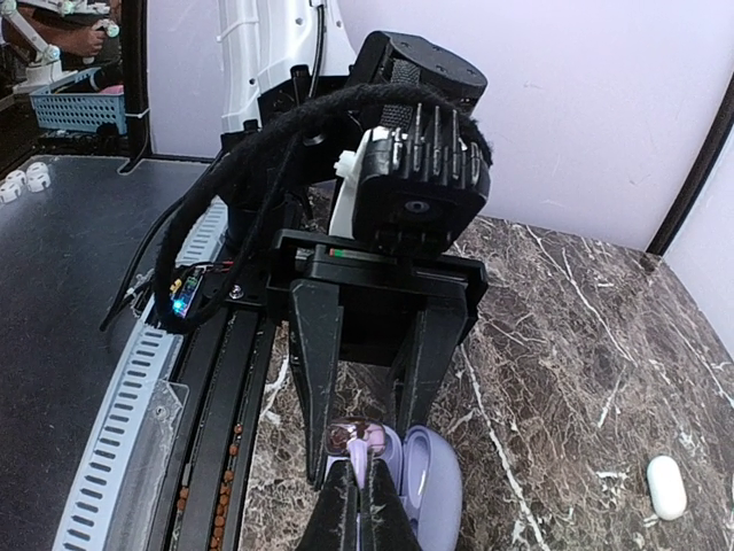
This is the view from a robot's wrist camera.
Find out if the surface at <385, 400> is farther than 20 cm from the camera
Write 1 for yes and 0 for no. 1
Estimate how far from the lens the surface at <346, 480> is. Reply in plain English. Relative to the camera, the surface at <346, 480> sits at a depth of 8.1 cm.
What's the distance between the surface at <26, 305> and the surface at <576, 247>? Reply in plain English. The surface at <26, 305> and the surface at <576, 247> sit about 75.7 cm from each other.
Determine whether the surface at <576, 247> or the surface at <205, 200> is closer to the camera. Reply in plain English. Weighing the surface at <576, 247> against the surface at <205, 200> for camera distance, the nearer is the surface at <205, 200>.
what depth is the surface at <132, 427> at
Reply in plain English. The estimated depth of the surface at <132, 427> from the camera is 25.1 cm.
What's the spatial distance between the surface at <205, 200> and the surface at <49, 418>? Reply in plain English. As the crow flies, the surface at <205, 200> to the surface at <49, 418> is 27.4 cm.
